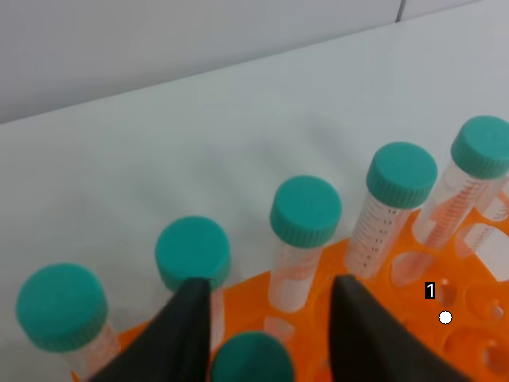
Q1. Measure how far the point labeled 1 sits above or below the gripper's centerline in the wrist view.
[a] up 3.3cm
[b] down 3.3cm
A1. b

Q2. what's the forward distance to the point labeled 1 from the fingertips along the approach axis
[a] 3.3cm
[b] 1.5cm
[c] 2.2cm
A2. a

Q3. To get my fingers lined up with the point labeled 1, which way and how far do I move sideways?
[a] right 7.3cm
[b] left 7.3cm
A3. a

